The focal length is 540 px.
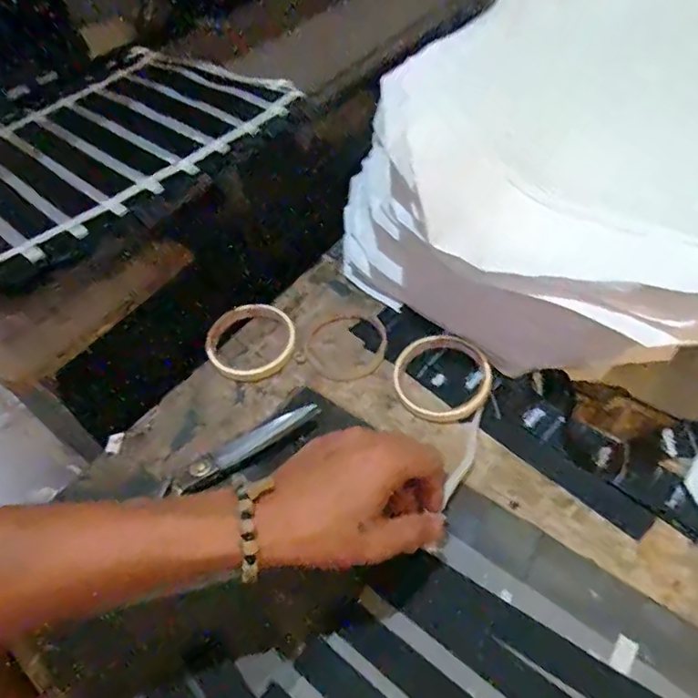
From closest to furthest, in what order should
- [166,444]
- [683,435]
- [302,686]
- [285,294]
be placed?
[302,686] < [683,435] < [166,444] < [285,294]

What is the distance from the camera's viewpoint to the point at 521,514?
0.427m

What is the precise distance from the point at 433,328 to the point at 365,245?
0.118 metres

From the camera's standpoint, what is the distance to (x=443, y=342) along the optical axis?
525 mm

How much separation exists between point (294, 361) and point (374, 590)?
23.1 cm

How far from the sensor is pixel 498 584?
0.389 metres

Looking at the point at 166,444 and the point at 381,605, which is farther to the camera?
the point at 166,444

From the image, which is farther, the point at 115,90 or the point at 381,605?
the point at 115,90

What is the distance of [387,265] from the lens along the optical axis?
0.573 m

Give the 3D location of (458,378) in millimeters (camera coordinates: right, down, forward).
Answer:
(102, 28, 507)

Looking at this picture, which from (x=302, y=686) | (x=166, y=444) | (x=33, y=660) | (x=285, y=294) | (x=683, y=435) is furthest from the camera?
(x=285, y=294)

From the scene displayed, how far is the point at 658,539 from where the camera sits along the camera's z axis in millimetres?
399

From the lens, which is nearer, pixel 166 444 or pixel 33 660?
pixel 33 660

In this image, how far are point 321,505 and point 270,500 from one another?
3.0 centimetres

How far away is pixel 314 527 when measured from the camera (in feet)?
1.029

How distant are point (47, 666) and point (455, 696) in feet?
0.831

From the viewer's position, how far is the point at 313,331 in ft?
1.853

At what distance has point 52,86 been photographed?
561 millimetres

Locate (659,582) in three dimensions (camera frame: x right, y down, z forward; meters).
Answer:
(0.218, 0.164, 0.383)

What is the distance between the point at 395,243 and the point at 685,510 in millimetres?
343

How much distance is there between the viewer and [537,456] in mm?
454

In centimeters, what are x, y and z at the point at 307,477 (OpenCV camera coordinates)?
(-2.5, 7.8, 32.9)

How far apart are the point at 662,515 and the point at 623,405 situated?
0.100m
